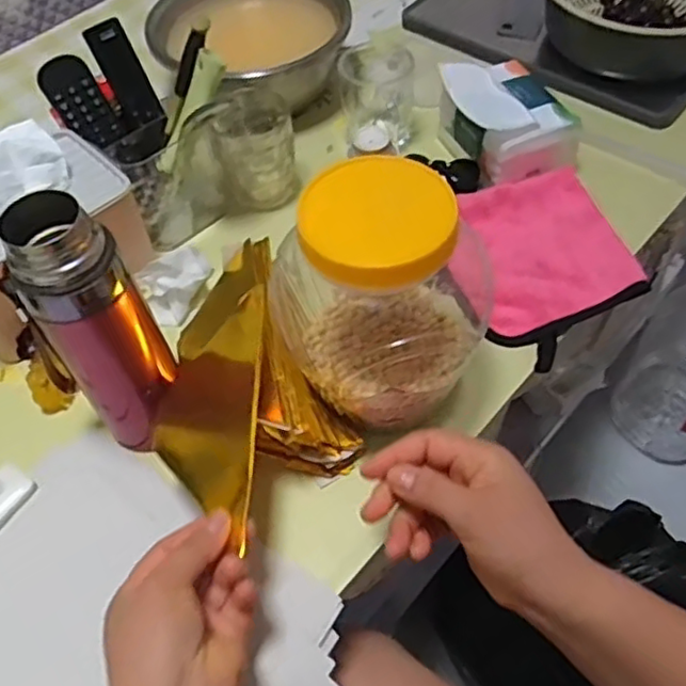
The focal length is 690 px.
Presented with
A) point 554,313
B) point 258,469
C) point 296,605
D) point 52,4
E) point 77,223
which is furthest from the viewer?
point 52,4

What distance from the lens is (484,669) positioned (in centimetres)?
81.0

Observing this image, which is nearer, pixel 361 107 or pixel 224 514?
pixel 224 514

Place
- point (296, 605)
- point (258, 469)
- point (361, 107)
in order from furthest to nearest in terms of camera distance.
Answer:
point (361, 107) > point (258, 469) > point (296, 605)

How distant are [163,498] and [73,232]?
8.00 inches

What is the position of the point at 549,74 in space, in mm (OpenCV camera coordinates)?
(240, -312, 798)

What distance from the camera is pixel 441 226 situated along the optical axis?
410mm

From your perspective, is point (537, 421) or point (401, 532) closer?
point (401, 532)

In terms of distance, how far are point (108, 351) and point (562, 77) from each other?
0.604 metres

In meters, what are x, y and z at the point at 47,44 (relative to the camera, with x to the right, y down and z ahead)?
(-0.375, -0.379, 0.891)

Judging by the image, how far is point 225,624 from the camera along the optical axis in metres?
0.400

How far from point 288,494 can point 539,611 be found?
203mm

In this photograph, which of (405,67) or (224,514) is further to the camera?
(405,67)

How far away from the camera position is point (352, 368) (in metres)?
0.506

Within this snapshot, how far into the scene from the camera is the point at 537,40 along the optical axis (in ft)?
2.653

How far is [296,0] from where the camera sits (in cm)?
76.7

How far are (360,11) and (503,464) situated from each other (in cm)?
69.0

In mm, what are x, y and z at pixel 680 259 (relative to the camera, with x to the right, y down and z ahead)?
(523, -129, 1062)

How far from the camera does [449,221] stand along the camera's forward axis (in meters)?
0.412

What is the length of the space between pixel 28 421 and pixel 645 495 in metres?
1.295

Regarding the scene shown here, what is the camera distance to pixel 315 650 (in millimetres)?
443

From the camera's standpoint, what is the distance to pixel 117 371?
476mm

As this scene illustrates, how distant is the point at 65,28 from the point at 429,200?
0.696 m
